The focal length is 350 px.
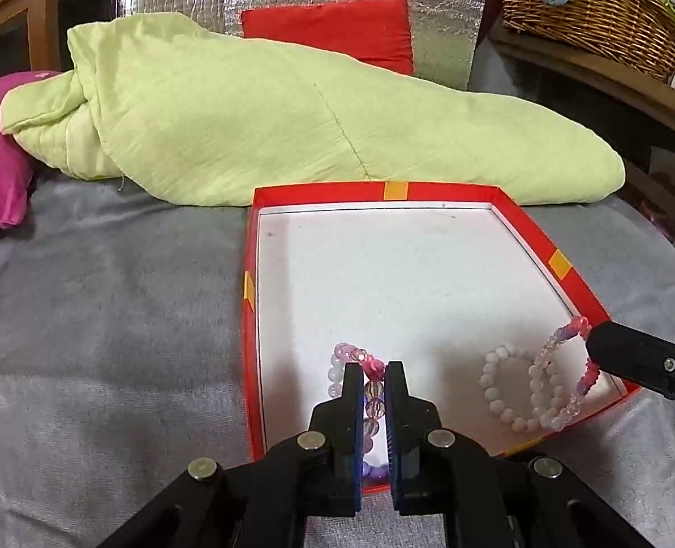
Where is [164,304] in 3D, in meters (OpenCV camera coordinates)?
(-0.139, 0.023, 0.253)

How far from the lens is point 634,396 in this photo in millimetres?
189

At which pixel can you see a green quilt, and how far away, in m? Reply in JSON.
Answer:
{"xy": [278, 121], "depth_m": 0.318}

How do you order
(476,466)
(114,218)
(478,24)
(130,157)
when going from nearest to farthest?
1. (476,466)
2. (130,157)
3. (114,218)
4. (478,24)

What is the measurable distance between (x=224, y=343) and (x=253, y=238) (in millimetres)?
91

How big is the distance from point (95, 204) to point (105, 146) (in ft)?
0.360

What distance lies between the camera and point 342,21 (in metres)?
0.669

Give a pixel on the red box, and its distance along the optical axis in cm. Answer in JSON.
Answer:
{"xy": [250, 325], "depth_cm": 21.4}

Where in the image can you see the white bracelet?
(507, 396)

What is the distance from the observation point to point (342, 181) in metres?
0.353

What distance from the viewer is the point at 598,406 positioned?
183 mm

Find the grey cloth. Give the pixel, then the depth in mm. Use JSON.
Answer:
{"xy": [86, 348], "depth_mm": 214}

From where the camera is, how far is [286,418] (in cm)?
18.7

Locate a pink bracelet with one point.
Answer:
[352,356]

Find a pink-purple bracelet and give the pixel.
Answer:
[567, 382]

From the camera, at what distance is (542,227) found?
362 mm

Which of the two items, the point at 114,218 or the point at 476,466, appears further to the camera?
the point at 114,218

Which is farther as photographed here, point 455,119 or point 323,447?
point 455,119

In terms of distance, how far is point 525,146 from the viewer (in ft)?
1.167

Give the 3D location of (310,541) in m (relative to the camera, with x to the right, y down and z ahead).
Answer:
(-0.017, 0.135, 0.137)

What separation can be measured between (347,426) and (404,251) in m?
0.225

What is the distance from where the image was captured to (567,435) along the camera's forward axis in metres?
0.174

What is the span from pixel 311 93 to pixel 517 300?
276 mm
